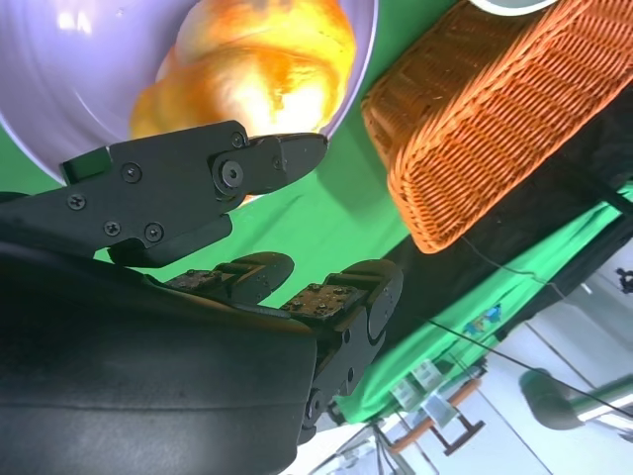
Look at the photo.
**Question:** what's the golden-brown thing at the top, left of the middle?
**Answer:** a bread roll or pastry, by the look of it

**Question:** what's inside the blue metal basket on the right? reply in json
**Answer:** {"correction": "the basket isn't blue metal, it's orange-brown and woven", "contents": "no objects can be clearly seen inside it"}

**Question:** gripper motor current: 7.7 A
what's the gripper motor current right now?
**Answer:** 7.7 A

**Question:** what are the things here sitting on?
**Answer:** a bright green cloth or tabletop

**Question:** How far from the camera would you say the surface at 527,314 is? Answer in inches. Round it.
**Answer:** approx. 44 inches

